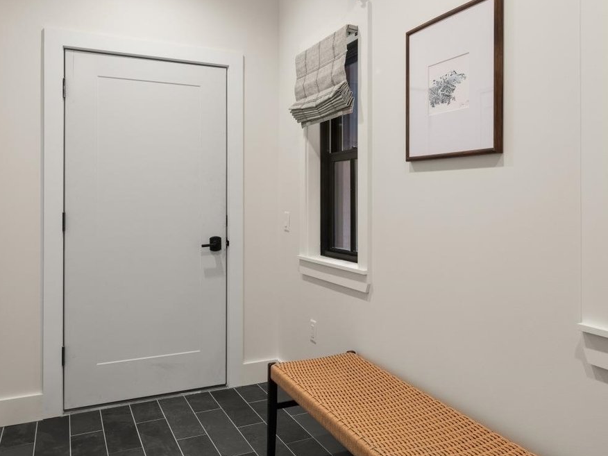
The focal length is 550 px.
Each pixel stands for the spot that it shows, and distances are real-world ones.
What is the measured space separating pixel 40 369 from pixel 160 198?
1.08 metres

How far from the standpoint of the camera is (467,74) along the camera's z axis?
1.81 metres

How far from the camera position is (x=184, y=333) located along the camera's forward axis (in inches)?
128

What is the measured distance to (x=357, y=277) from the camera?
254 centimetres

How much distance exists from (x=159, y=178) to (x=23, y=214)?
0.68 metres

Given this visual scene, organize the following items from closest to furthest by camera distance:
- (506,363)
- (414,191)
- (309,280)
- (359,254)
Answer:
(506,363) → (414,191) → (359,254) → (309,280)

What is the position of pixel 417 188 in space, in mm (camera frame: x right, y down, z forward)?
(444, -151, 2103)

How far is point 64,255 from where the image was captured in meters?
3.01

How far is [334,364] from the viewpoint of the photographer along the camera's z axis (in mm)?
2394

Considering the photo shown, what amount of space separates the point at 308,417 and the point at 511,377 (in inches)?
56.1

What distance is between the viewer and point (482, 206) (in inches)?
69.2

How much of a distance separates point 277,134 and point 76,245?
1300 millimetres

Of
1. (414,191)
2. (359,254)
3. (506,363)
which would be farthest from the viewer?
(359,254)

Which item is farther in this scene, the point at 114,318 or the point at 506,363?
the point at 114,318

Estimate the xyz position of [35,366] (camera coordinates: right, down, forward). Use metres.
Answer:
(-1.37, 0.72, 2.98)

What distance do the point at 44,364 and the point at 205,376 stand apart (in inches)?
33.0

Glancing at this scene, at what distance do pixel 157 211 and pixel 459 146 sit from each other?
189cm

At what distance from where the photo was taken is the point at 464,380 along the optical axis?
1833mm

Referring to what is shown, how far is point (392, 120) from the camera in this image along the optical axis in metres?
2.26

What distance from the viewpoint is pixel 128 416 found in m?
2.96

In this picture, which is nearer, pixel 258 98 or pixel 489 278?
pixel 489 278

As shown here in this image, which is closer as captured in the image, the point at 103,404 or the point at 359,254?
the point at 359,254

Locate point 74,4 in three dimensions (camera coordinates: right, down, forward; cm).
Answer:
(-117, -115, 303)
